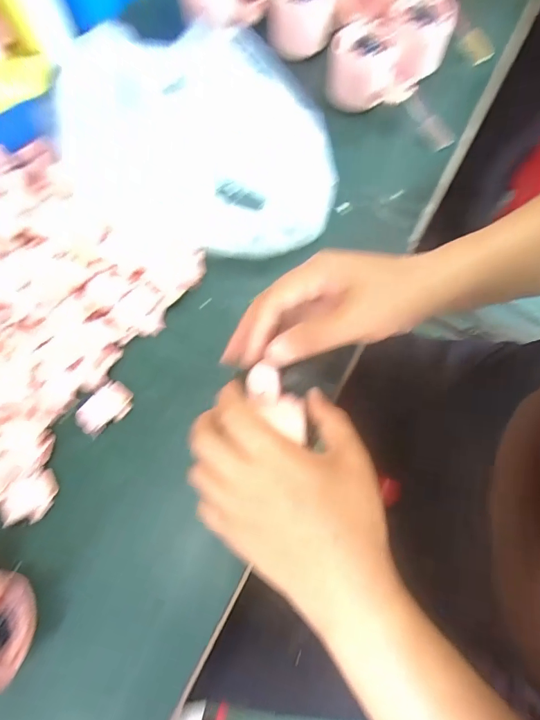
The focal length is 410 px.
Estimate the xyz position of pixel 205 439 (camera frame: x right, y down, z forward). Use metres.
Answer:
(-0.040, 0.049, 0.255)

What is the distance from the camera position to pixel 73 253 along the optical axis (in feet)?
1.111

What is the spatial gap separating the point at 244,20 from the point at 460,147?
0.269 m

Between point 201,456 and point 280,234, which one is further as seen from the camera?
point 280,234

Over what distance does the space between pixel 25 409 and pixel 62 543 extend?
0.107m

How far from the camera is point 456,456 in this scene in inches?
17.16

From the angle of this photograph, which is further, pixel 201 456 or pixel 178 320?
pixel 178 320

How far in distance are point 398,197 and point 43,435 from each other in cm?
37.1

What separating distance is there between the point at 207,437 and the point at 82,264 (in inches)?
7.55

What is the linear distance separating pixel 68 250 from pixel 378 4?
39.5 cm

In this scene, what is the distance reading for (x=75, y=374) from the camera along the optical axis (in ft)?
1.087

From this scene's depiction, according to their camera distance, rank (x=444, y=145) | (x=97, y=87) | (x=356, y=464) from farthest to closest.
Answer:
1. (x=444, y=145)
2. (x=97, y=87)
3. (x=356, y=464)

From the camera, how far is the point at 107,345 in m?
0.336

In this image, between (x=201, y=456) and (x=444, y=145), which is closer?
(x=201, y=456)

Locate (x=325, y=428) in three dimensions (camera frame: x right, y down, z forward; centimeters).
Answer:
(3.6, 4.5, 26.9)

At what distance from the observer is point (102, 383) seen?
0.333 m

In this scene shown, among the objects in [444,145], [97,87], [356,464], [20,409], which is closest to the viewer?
[356,464]

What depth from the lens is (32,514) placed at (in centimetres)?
29.6

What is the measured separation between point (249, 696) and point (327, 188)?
47.7 cm

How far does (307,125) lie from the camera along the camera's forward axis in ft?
1.265

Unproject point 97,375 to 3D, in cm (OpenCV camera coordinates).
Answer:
(-14.0, 1.3, 33.3)

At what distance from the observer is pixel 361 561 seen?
0.739ft

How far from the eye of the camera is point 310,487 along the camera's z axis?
23.8 cm
